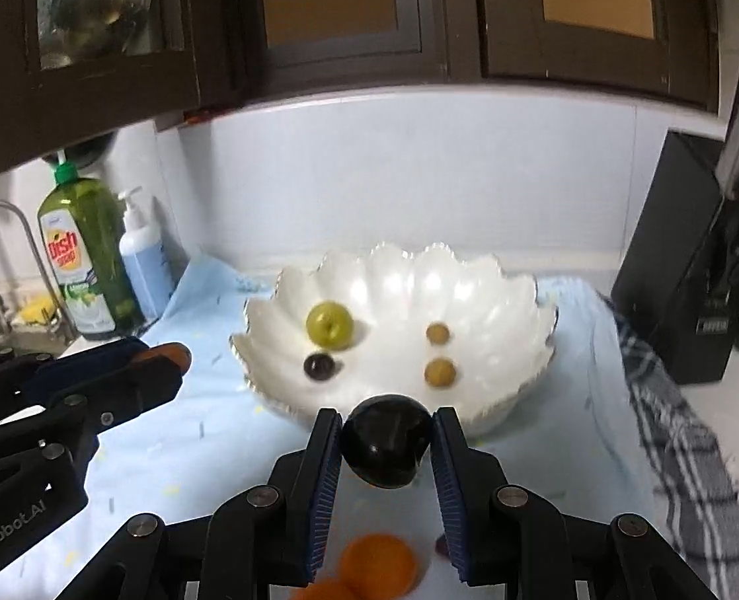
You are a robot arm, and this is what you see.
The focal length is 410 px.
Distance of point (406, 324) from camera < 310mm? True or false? False
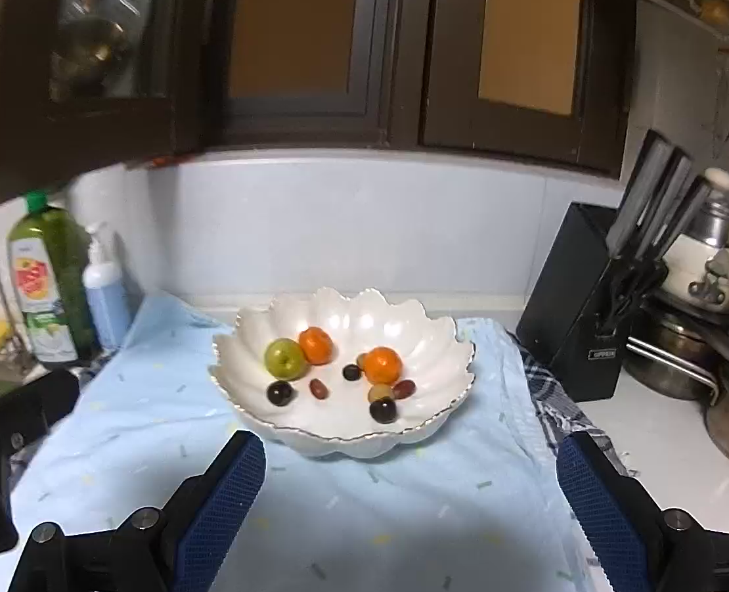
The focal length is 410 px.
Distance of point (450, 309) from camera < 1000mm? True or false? True
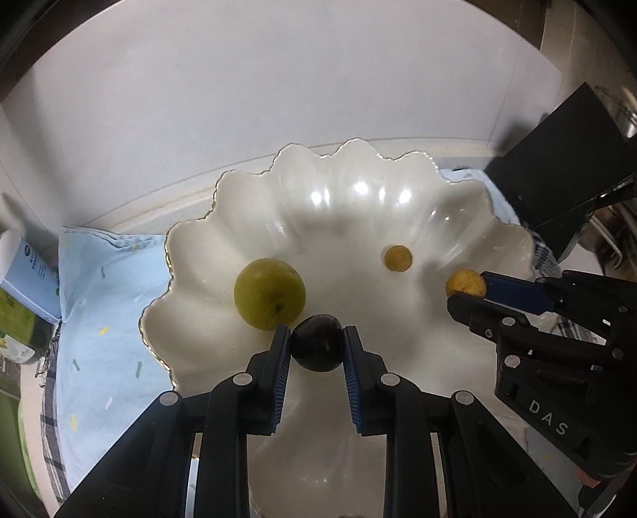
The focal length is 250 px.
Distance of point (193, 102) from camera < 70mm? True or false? False
